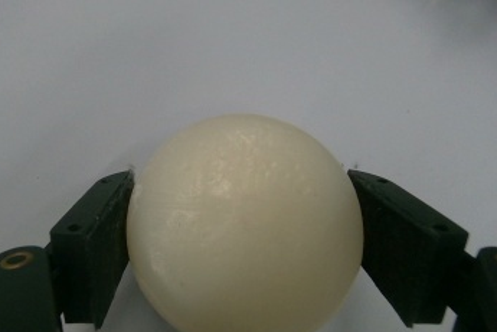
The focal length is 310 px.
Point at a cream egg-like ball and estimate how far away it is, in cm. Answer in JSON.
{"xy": [245, 224], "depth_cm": 7.4}
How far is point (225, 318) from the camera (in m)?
0.071
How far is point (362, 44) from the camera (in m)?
0.149
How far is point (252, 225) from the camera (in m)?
0.074
